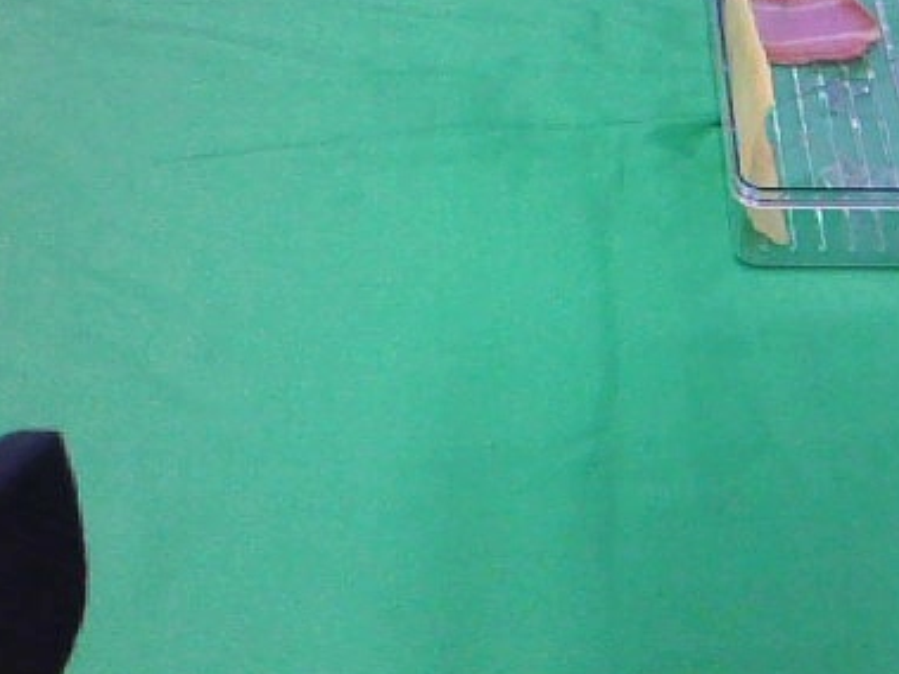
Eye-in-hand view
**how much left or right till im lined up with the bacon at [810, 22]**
right by 4.9 inches

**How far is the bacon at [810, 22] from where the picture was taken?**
roughly 20.4 inches

